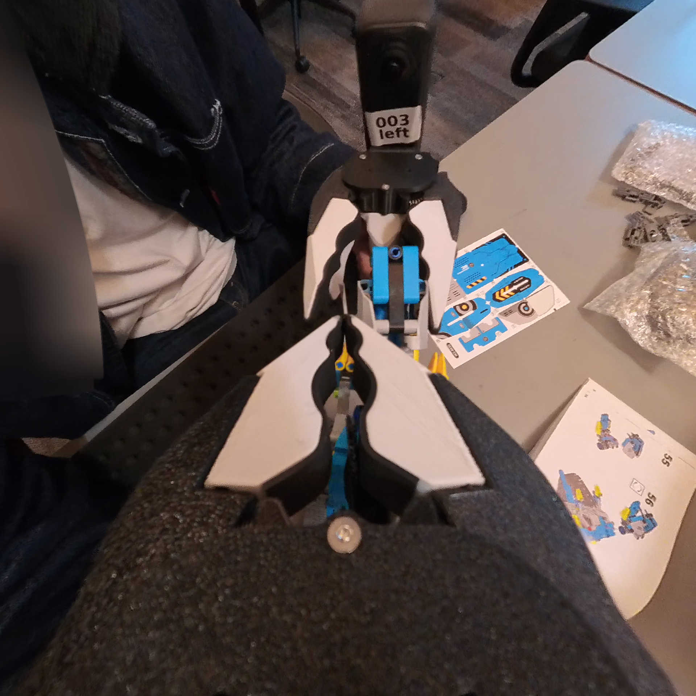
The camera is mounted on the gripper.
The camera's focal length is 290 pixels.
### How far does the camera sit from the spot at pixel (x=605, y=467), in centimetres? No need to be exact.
about 29 cm

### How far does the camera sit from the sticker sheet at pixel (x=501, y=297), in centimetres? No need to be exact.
about 37 cm

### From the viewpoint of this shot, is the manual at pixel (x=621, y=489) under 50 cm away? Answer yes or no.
yes

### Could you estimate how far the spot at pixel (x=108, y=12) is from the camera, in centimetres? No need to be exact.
about 19 cm

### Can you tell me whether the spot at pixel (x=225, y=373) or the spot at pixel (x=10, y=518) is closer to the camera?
the spot at pixel (x=10, y=518)

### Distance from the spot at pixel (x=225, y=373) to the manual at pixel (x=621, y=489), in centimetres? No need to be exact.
about 42 cm

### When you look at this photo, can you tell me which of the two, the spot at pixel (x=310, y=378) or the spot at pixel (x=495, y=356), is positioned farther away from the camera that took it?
the spot at pixel (x=495, y=356)

